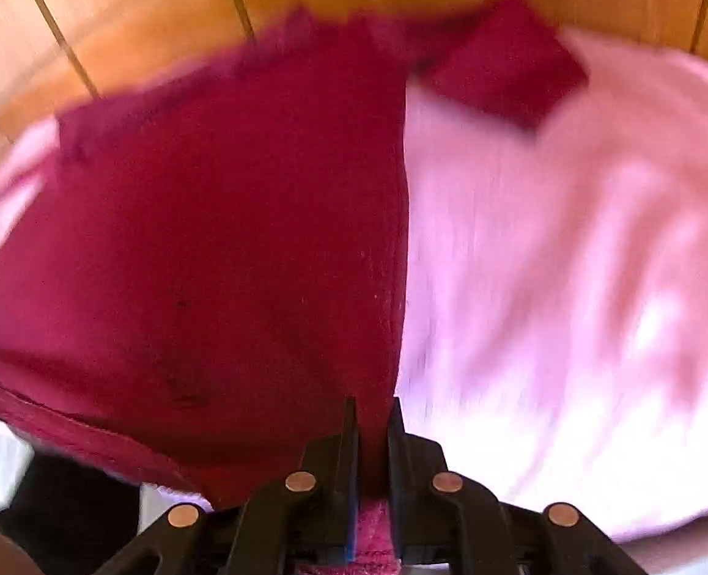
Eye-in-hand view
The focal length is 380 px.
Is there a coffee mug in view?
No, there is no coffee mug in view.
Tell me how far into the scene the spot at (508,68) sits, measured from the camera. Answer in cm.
about 25.9 cm
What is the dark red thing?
It is a piece of fabric, possibly a garment.
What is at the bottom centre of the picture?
It is a black two-fingered gripper with copper-coloured round joints.
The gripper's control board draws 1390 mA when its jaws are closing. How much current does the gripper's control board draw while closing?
It draws 1390 mA while the jaws are closing.
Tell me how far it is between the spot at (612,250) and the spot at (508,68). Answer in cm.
about 18.8 cm
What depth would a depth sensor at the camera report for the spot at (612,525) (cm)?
about 12.1 cm
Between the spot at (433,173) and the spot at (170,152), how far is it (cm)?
about 19.9 cm
